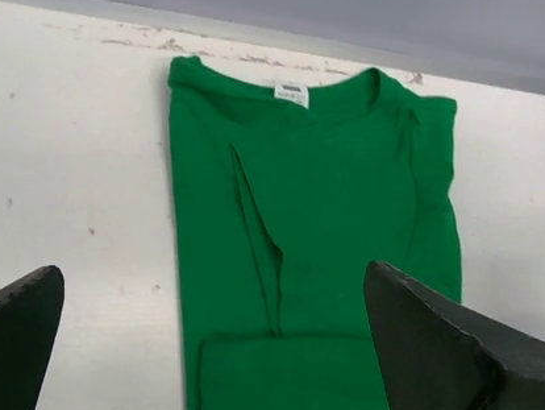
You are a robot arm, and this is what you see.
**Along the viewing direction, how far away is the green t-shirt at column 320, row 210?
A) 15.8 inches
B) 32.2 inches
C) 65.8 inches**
A) 15.8 inches

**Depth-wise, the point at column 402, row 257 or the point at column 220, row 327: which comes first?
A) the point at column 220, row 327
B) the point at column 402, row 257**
A) the point at column 220, row 327

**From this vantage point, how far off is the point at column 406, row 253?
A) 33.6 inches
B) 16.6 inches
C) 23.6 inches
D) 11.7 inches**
B) 16.6 inches

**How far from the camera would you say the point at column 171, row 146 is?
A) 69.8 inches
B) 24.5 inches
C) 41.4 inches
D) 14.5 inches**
D) 14.5 inches

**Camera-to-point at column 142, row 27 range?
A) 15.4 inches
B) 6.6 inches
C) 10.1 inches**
A) 15.4 inches

